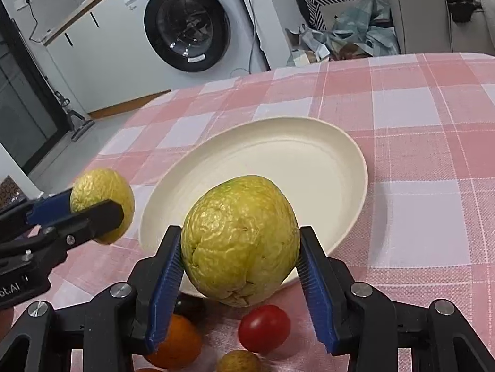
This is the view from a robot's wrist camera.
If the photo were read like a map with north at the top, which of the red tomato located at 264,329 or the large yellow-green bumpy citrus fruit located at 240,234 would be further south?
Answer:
The red tomato
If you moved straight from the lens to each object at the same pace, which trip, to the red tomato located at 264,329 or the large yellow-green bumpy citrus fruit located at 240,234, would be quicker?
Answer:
The large yellow-green bumpy citrus fruit
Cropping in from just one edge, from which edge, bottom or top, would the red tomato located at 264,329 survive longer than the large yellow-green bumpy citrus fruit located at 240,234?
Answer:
Top
